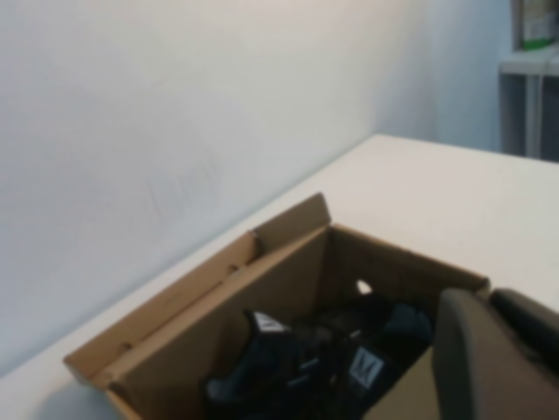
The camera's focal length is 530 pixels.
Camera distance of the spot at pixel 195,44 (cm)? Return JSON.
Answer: {"estimate_cm": 79.7}
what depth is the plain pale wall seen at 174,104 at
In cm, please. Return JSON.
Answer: {"estimate_cm": 80.3}
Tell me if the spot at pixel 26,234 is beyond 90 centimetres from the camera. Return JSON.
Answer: {"estimate": false}
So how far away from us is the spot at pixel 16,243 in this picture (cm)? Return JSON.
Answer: {"estimate_cm": 71.2}
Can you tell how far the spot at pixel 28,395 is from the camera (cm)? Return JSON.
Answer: {"estimate_cm": 69.4}
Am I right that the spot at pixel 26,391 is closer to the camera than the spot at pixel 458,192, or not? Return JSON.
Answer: {"estimate": true}
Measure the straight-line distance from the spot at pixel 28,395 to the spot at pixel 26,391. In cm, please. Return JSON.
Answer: {"estimate_cm": 0.8}
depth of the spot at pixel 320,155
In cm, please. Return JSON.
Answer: {"estimate_cm": 106.6}
